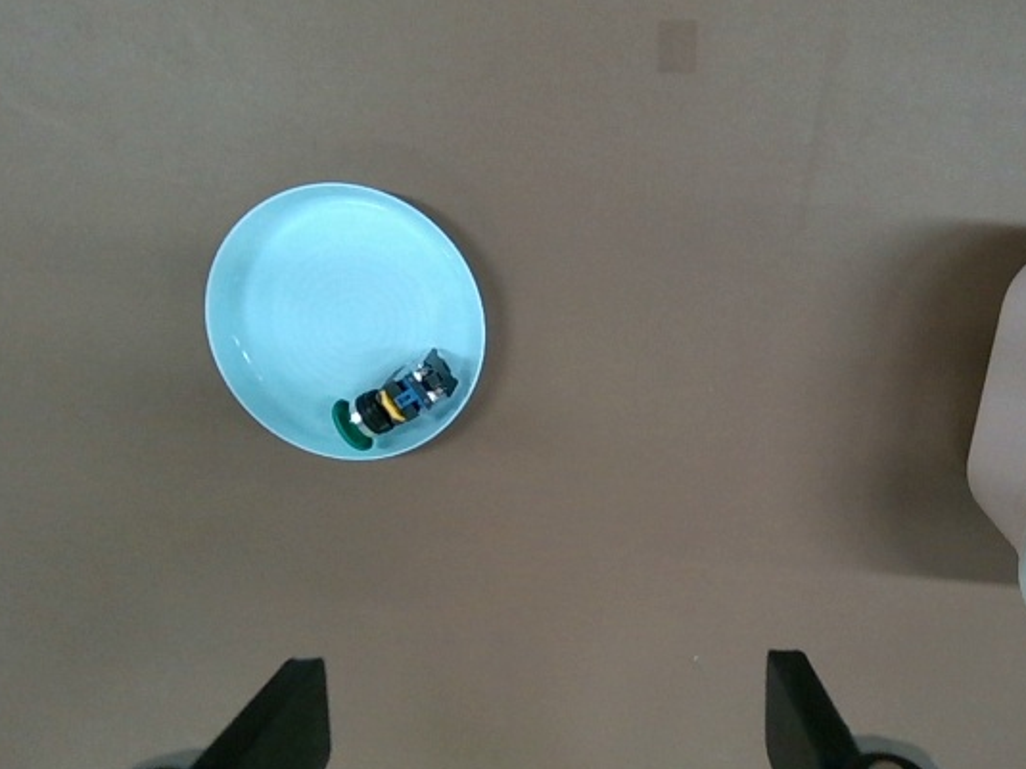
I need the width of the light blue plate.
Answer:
186 millimetres
